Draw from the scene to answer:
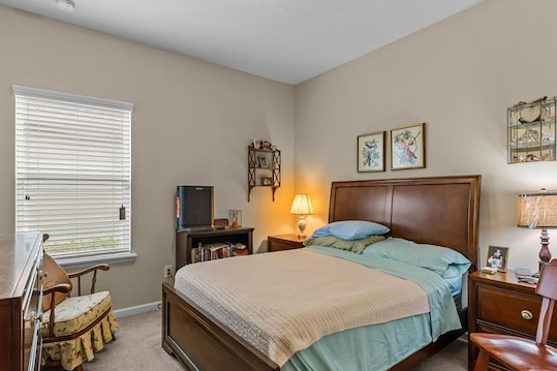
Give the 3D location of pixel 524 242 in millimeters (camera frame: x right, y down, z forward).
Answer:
(1899, 445, 2487)

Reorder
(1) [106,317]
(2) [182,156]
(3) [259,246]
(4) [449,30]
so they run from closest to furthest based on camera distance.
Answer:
(1) [106,317] → (4) [449,30] → (2) [182,156] → (3) [259,246]

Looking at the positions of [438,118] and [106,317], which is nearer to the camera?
[106,317]

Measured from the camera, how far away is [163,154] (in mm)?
3359

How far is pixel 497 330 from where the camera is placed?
7.09ft

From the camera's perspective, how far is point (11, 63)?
2535 mm

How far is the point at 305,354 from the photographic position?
1456 mm

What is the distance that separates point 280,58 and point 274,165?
4.58ft

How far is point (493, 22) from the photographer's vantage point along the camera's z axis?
2.70 metres

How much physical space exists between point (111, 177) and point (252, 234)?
5.76 ft

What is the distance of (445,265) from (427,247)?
0.90ft

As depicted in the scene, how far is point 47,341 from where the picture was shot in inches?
75.8

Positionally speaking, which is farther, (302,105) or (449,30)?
(302,105)

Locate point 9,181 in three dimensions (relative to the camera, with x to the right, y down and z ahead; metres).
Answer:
(-2.33, -0.04, 2.51)

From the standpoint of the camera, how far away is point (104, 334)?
93.0 inches

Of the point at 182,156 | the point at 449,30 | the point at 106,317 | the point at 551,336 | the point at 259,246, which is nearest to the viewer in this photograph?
the point at 551,336

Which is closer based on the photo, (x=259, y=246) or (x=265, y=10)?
(x=265, y=10)

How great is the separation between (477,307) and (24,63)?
164 inches

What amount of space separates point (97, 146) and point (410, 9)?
319 centimetres

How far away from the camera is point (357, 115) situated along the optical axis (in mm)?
3755

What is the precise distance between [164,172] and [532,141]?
3.34 metres

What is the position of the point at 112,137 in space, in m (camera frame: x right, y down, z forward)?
(-1.72, -0.49, 3.06)

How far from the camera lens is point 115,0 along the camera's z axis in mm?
2506
